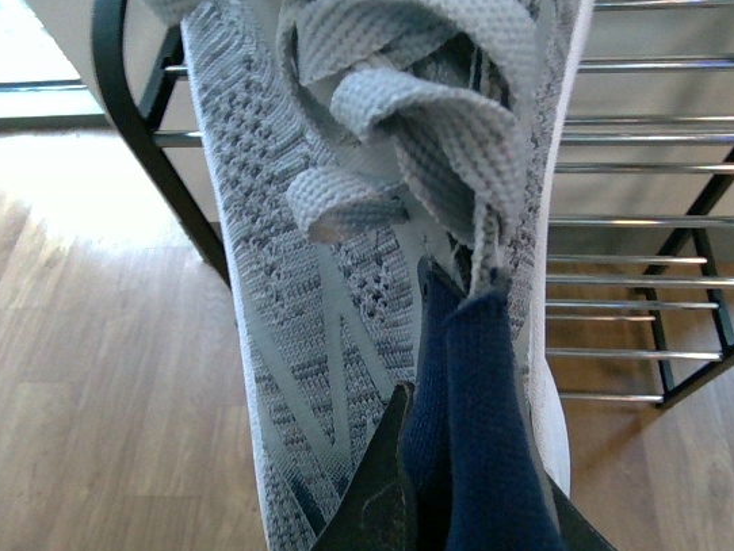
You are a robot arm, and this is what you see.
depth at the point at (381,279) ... 0.11 m.
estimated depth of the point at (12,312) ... 0.78 m.
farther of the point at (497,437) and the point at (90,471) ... The point at (90,471).
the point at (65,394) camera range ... 0.70 m.
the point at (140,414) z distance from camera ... 0.67 m.
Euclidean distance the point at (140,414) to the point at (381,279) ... 0.65 m.
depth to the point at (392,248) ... 0.11 m.
